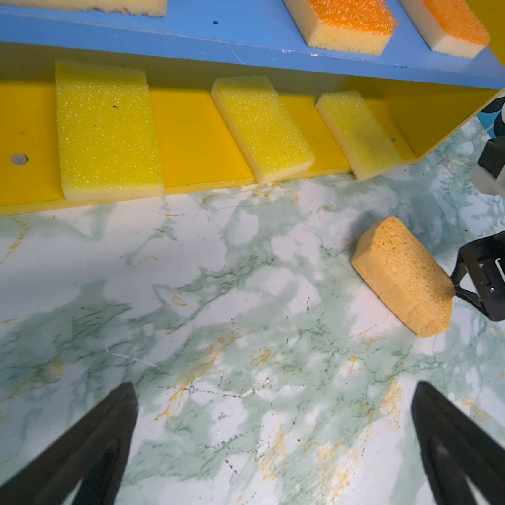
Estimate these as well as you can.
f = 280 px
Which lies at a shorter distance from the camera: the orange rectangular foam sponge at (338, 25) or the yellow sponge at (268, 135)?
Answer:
the orange rectangular foam sponge
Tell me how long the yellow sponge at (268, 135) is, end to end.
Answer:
approximately 119 millimetres
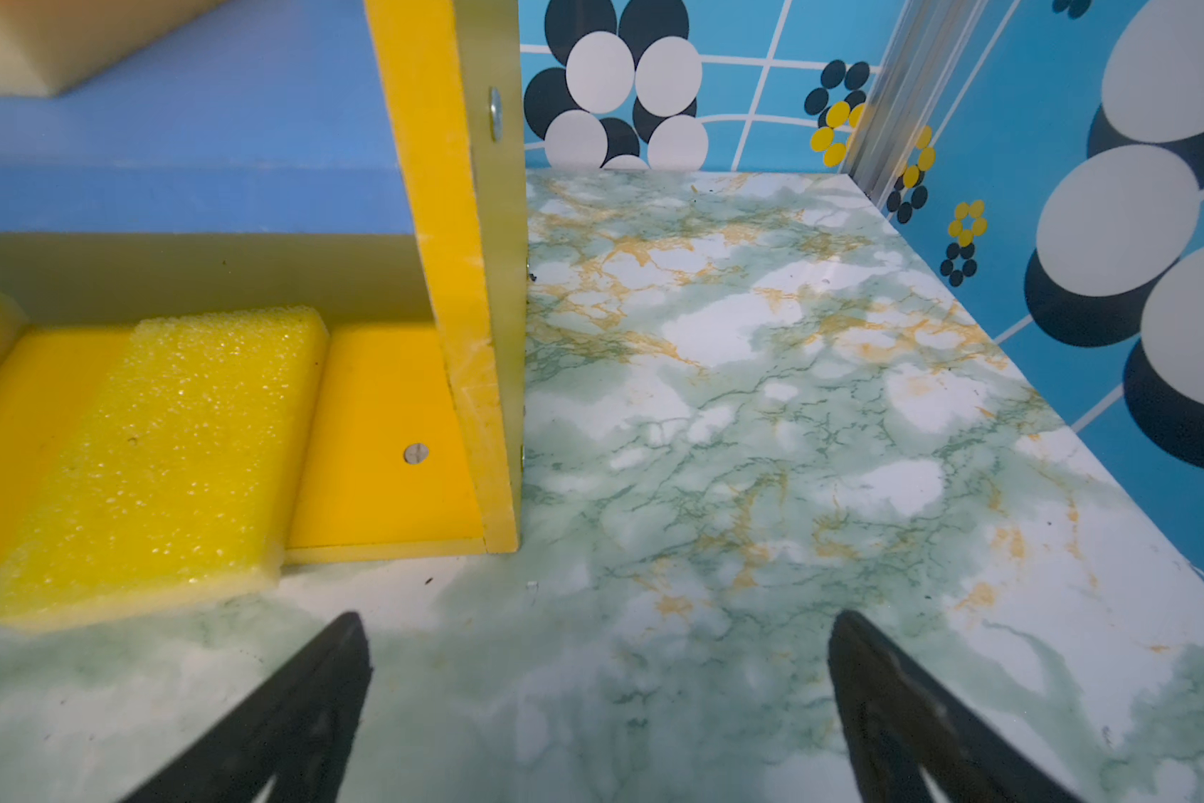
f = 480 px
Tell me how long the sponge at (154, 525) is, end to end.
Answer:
approximately 113 millimetres
